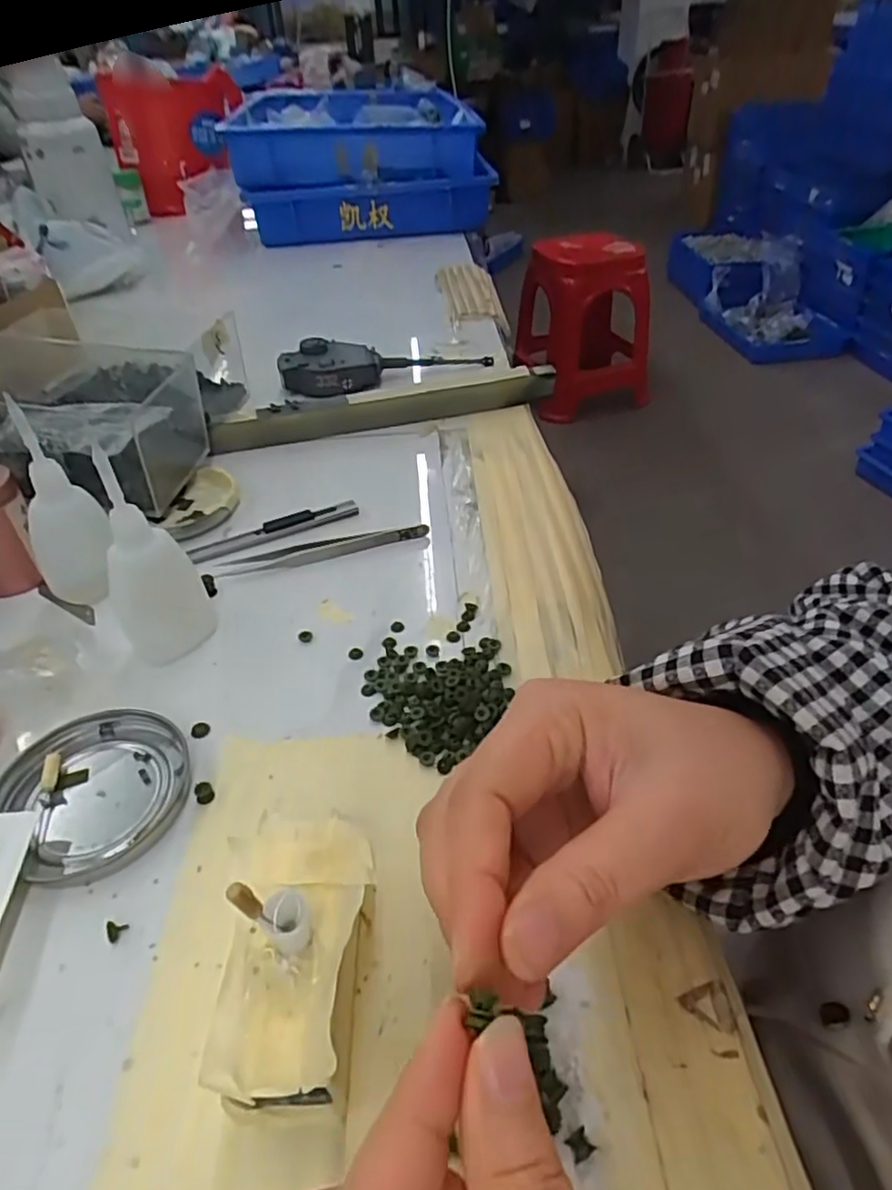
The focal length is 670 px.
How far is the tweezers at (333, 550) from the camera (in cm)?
40.5
